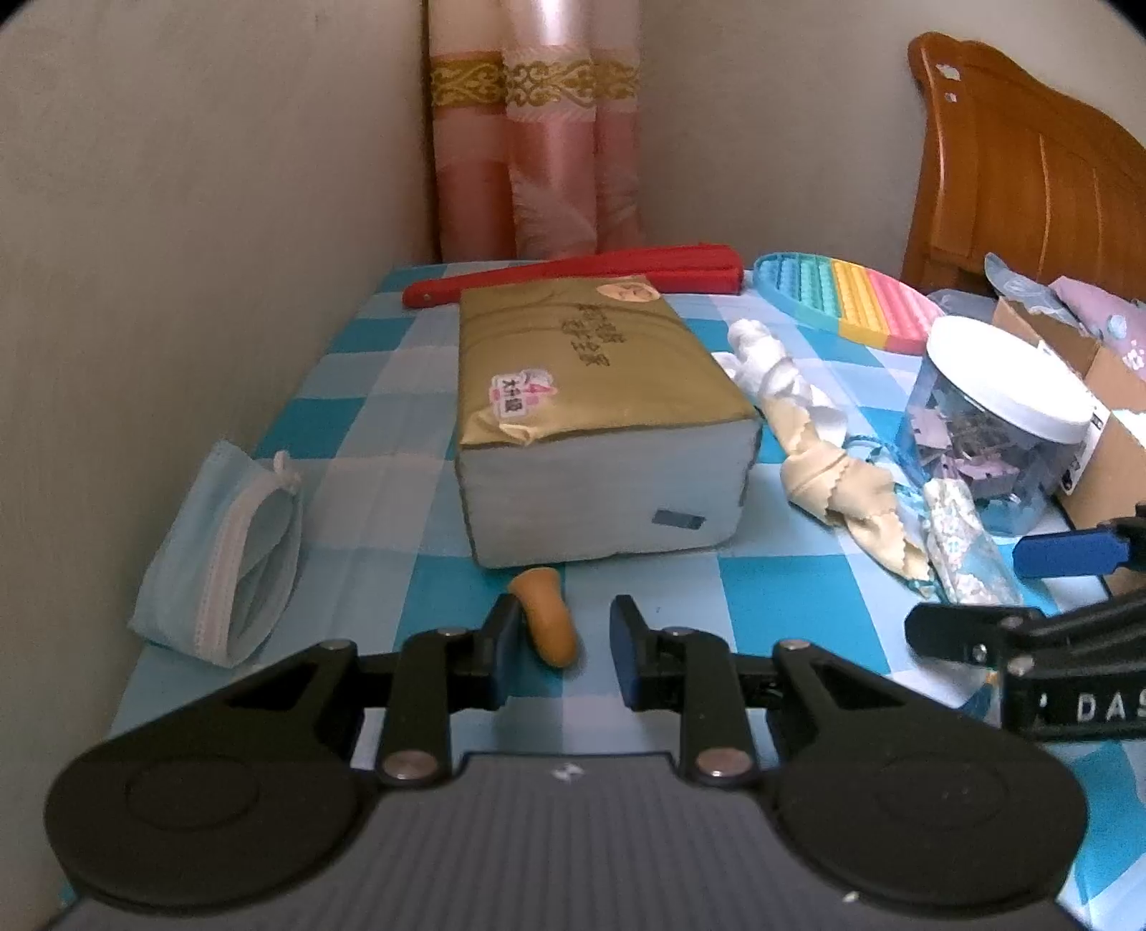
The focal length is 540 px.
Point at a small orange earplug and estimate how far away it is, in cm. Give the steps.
Position in the image: (538, 586)
Opposite edges: (528, 569), (570, 663)
Size in the image = sqrt((570 - 528)^2 + (663 - 569)^2) = 103 px
Real size ≈ 3.1 cm
Distance from the camera = focal length * real size / size in the image = 540 * 3.1 / 103 = 16.3 cm
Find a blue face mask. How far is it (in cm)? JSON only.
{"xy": [216, 586], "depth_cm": 14.2}
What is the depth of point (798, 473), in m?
0.20
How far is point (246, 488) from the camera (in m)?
0.17
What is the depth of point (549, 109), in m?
0.41
